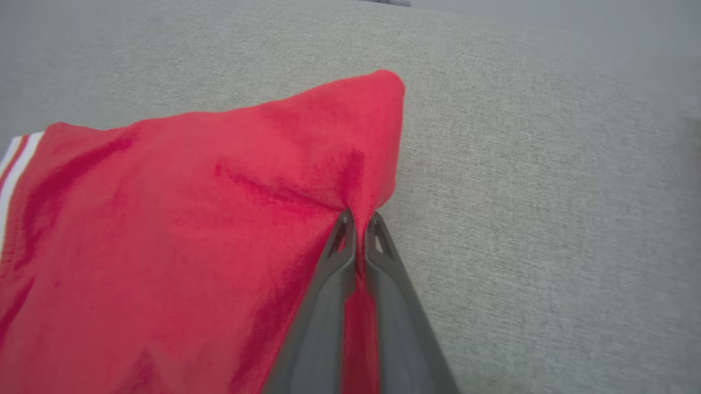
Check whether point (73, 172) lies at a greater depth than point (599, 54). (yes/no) no
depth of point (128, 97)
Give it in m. About 0.198 meters.
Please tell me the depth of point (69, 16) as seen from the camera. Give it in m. 0.273 meters, roughly.
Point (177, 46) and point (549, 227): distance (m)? Around 0.304 meters.
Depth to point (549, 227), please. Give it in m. Looks like 0.140 meters.
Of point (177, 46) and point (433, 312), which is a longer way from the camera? Point (177, 46), it's more distant.
